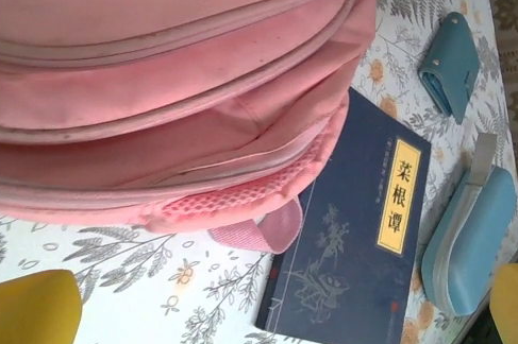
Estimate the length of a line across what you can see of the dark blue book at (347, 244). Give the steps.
True span ≈ 18.4 cm
Edge pixels: (325, 343), (378, 110)
Span in pixels = √((378 − 325)² + (343 − 110)²) = 239 px
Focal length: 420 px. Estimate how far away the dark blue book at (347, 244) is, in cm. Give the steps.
Distance = focal length × true span / span in pixels = 420 × 18.4 / 239 = 32.3 cm
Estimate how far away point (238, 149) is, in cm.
18.7
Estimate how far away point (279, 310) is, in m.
0.261
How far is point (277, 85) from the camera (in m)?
0.211
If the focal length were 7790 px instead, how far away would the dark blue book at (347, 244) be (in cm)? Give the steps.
Distance = focal length × true span / span in pixels = 7790 × 18.4 / 239 = 599.7 cm
